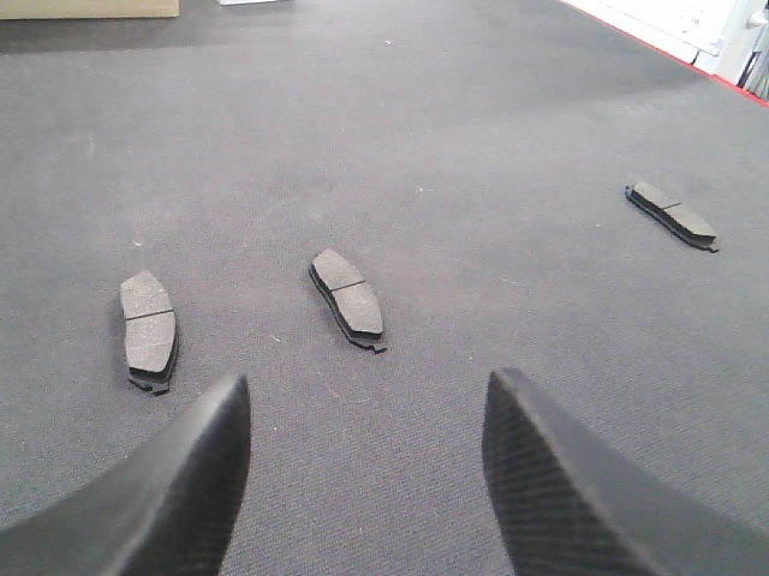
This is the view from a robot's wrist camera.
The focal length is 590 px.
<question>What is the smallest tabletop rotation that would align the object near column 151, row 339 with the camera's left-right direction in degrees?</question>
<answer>68 degrees</answer>
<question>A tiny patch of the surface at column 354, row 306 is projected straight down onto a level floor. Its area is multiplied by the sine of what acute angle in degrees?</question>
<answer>89 degrees</answer>
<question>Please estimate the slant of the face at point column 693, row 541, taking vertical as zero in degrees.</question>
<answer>65 degrees</answer>
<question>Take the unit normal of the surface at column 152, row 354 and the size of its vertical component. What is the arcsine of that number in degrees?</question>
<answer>88 degrees</answer>
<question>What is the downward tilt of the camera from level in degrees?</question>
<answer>42 degrees</answer>
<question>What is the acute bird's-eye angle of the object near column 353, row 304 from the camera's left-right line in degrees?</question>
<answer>63 degrees</answer>
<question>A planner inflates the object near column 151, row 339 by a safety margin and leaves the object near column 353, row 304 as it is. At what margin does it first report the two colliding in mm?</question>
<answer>109 mm</answer>
